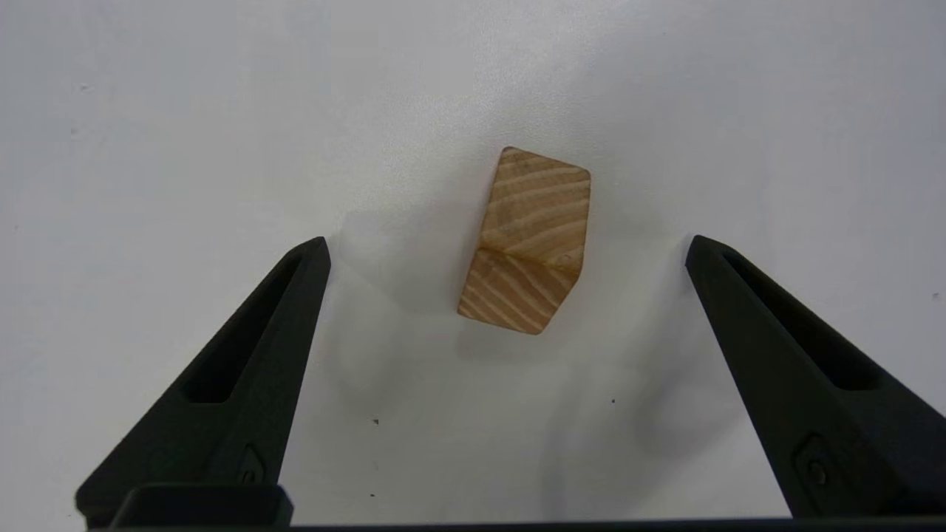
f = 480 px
Ignore everything else; how wide is the triangular wedge?
Answer:
About 2.5 cm
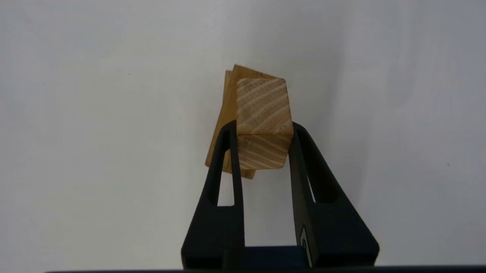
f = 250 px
Ignore everything else; how wide is one of the triangular building blocks?
Answer:
About 2.5 cm
